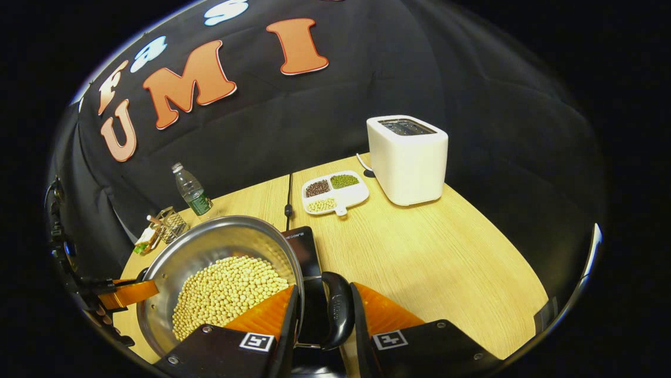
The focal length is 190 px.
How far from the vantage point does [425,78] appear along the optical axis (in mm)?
585

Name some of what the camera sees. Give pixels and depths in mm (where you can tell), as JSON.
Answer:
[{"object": "black cable", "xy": [288, 206]}, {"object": "white toaster", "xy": [407, 157], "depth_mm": 290}, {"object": "cooktop", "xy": [309, 255], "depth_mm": 255}]

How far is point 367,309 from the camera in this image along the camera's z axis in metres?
0.092

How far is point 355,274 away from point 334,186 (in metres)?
0.255

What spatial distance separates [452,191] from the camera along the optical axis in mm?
372

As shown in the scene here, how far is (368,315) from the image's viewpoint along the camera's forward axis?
8.4 cm

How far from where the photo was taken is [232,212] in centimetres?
49.8

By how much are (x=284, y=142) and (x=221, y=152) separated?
9.53 inches

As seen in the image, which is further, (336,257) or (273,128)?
(273,128)

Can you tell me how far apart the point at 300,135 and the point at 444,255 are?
58.8 centimetres

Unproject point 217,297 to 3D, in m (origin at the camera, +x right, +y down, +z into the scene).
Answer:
(-0.158, 0.165, 0.179)

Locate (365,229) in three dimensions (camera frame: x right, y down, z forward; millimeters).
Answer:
(56, 84, 338)

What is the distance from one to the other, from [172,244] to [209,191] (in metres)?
0.545

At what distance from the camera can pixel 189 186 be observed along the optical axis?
0.374 metres

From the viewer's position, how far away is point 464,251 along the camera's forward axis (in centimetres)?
24.3

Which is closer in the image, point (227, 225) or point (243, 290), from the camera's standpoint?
point (243, 290)

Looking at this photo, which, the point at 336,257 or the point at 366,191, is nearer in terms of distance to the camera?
the point at 336,257

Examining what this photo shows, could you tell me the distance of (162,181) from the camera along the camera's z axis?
56.9 cm
